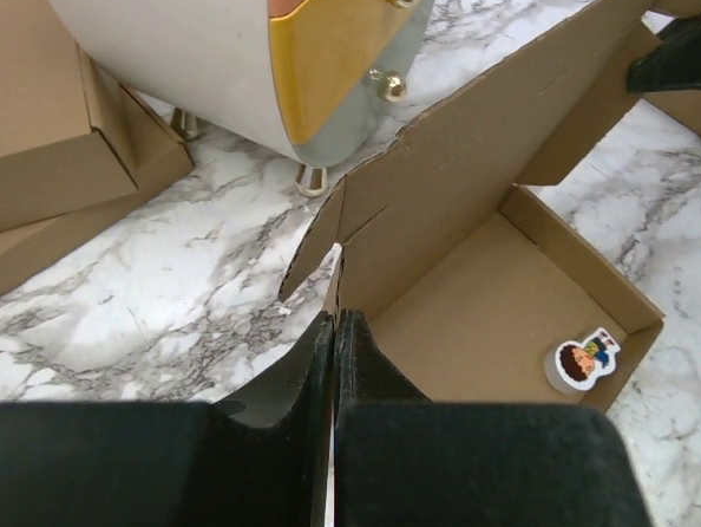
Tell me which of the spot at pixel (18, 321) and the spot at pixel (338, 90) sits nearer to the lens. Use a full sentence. Measured from the camera, the closer of the spot at pixel (18, 321) and the spot at pixel (338, 90) is the spot at pixel (338, 90).
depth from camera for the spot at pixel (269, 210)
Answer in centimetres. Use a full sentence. The spot at pixel (269, 210) lies at roughly 36.7 cm from the camera.
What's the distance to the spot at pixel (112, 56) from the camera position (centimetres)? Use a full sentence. Seen from the camera, the spot at pixel (112, 56) lies at a depth of 29.4 cm.
